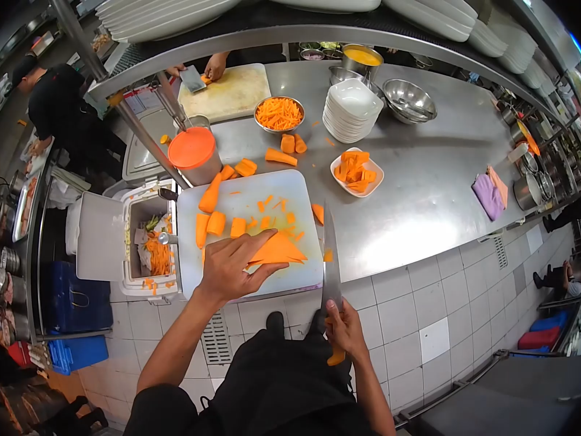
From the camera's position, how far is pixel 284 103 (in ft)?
2.236

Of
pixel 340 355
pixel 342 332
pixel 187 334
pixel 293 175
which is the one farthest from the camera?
pixel 293 175

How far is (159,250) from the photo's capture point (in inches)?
34.92

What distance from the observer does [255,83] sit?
79.1cm

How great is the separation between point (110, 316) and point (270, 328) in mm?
1331

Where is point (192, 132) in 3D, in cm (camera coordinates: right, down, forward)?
(-27.5, -24.3, 55.7)

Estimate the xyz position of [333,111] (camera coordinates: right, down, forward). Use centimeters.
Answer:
(13.5, -33.1, 63.3)

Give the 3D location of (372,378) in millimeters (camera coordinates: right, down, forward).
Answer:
(166, 315, 337)

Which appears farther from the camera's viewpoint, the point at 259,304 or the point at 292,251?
the point at 259,304

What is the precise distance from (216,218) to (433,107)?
3.122 feet

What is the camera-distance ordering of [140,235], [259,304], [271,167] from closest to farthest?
[271,167]
[140,235]
[259,304]

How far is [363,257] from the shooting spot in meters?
0.626

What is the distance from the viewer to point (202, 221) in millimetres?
580

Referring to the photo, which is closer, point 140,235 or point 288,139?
point 288,139

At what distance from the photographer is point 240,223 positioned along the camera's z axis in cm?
57.9

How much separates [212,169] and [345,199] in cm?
41.4

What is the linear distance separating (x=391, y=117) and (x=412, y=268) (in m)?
1.098

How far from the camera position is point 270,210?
0.625m

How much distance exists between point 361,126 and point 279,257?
55.5 cm

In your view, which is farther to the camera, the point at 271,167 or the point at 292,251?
the point at 271,167

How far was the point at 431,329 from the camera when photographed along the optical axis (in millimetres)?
1291

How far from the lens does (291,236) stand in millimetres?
595

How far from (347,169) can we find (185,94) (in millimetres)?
730
